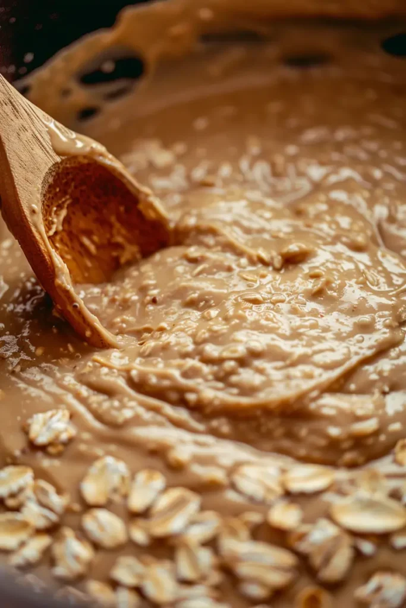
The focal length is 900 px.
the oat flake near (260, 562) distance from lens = 13 cm
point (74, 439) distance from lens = 14 cm
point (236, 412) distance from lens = 14 cm
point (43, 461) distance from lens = 14 cm
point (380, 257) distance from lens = 17 cm
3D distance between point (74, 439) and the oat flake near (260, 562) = 4 cm
